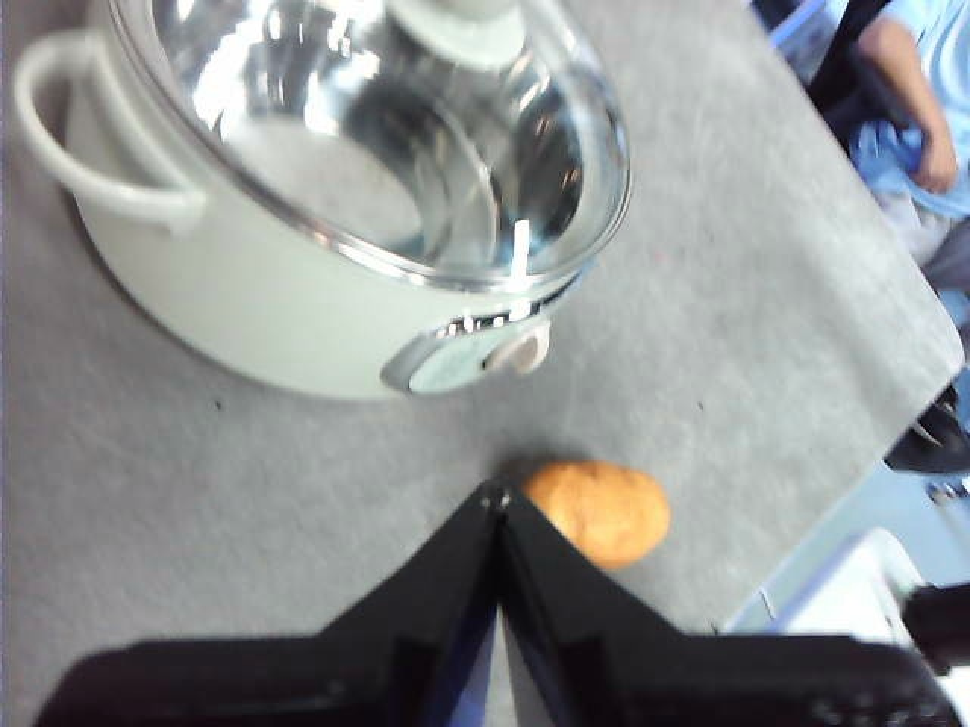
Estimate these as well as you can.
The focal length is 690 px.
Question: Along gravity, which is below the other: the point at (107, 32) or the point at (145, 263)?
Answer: The one that's lower is the point at (145, 263).

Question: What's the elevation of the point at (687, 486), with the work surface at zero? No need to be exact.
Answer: Relative to the work surface, the height of the point at (687, 486) is 0.00 m.

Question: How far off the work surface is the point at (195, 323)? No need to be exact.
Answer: Relative to the work surface, the height of the point at (195, 323) is 0.05 m.

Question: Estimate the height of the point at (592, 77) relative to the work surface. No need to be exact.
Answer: The point at (592, 77) is 0.13 m above the work surface.

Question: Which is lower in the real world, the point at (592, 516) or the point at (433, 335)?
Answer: Of the point at (592, 516) and the point at (433, 335), the point at (592, 516) is lower.

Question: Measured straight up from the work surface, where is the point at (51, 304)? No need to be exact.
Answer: Measured up from the work surface, the point at (51, 304) is at 0.00 m.

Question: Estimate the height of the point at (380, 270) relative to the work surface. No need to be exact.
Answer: The point at (380, 270) is 0.14 m above the work surface.

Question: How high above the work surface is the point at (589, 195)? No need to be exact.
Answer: Measured up from the work surface, the point at (589, 195) is at 0.12 m.

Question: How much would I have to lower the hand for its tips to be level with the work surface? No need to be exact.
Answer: The fingertips are 0.22 m off the work surface.

